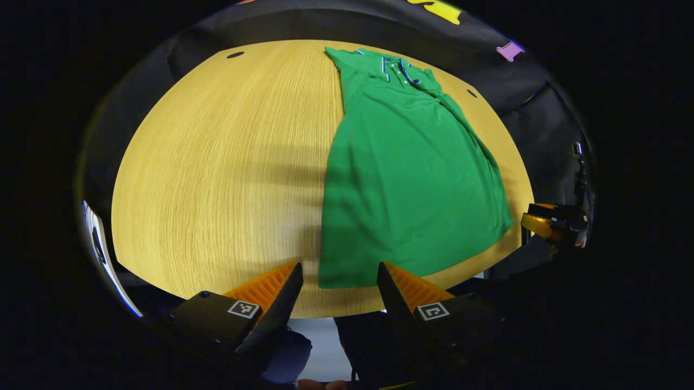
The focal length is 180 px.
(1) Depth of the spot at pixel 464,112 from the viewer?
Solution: 31.2 centimetres.
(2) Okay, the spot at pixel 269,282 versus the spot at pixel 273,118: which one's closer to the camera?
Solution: The spot at pixel 269,282.
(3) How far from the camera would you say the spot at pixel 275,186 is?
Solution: 17.1 centimetres.
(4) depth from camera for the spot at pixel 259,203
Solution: 16.2 centimetres.
